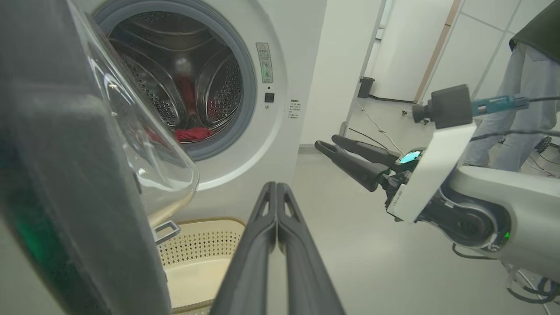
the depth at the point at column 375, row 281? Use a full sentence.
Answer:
The camera is 72.5 centimeters from the point at column 375, row 281.
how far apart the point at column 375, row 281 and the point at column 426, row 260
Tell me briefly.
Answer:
Best guess: 30.7 centimeters.
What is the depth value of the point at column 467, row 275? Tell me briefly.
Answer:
Roughly 81.5 centimeters.
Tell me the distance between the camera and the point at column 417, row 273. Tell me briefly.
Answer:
I'd say 78.9 centimeters.
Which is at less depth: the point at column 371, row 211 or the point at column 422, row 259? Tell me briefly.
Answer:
The point at column 422, row 259.
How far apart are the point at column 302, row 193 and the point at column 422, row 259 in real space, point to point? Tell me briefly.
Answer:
Estimated: 61.2 centimeters.
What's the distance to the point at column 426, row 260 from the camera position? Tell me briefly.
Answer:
Roughly 85.9 centimeters.
